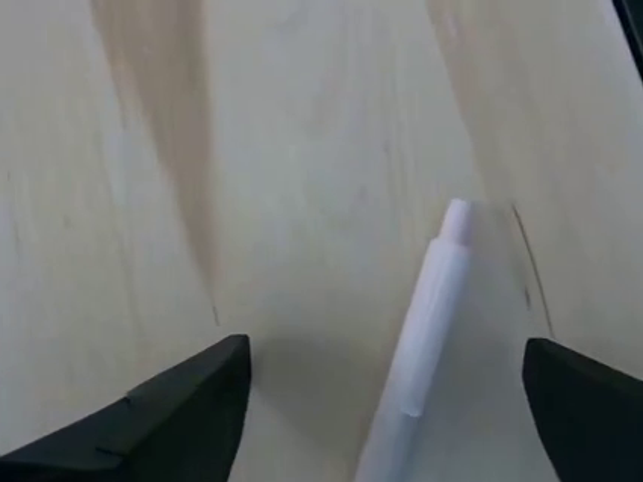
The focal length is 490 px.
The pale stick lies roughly 0.6 in from the fingertips.
